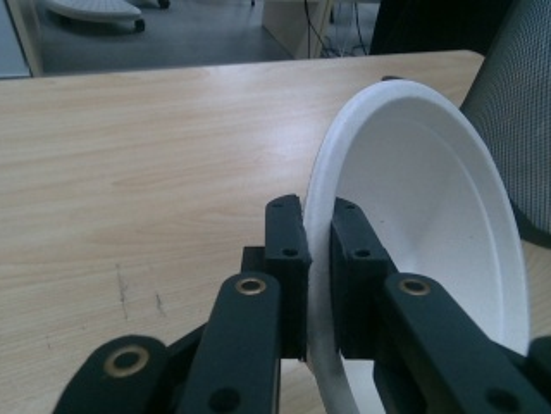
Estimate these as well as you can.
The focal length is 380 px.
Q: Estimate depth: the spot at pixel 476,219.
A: Approx. 19.2cm
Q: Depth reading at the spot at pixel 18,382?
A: Approx. 19.4cm
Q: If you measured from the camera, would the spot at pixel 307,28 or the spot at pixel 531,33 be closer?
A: The spot at pixel 531,33
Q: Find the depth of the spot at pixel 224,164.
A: Approx. 34.0cm
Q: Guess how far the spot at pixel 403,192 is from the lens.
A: Approx. 18.5cm
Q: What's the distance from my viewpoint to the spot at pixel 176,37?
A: Approx. 183.1cm
